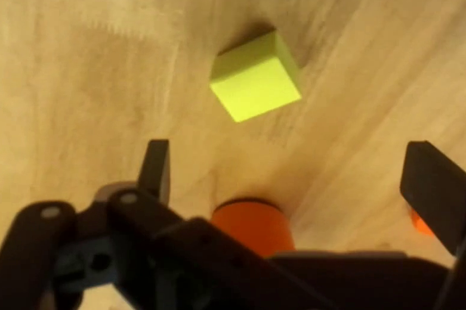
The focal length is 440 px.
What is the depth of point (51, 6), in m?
0.208
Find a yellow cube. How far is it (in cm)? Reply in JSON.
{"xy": [253, 77], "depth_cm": 19.3}
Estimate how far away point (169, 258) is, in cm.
9.1
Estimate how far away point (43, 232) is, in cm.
9.9
